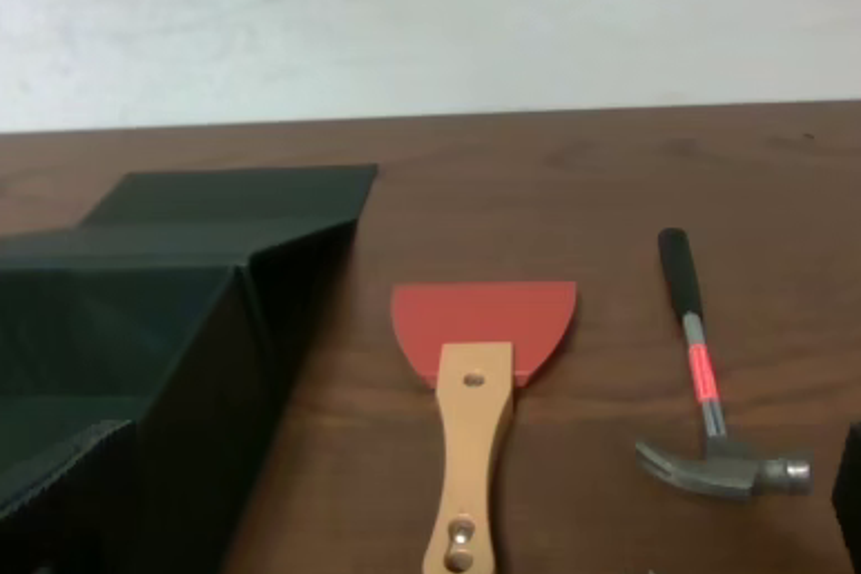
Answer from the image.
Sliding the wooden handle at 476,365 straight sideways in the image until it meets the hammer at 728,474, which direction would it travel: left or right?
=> Right
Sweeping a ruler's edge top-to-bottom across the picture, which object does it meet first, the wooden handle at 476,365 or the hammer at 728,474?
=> The wooden handle
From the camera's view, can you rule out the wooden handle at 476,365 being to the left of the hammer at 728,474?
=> No
